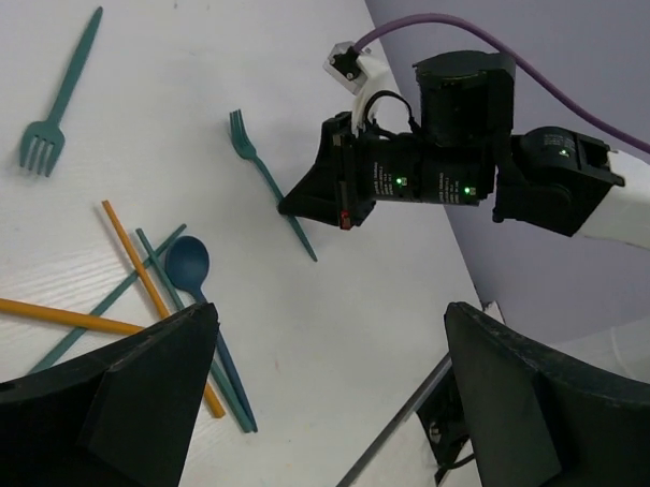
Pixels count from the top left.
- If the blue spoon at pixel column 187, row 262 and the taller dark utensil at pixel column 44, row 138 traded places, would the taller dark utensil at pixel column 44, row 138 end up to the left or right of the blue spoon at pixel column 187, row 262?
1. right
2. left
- 1
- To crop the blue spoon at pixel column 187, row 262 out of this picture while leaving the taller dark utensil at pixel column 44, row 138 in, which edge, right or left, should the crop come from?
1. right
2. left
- 1
